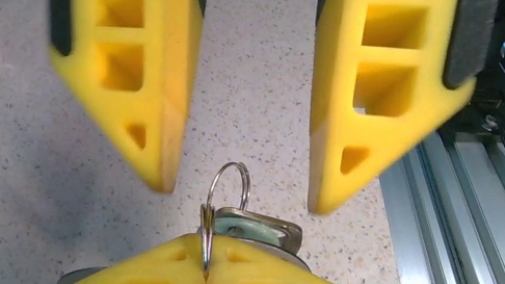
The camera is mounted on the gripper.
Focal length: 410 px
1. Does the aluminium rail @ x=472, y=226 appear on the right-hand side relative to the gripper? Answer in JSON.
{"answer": true}
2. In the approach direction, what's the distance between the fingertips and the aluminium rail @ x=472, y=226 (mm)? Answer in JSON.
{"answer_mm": 145}
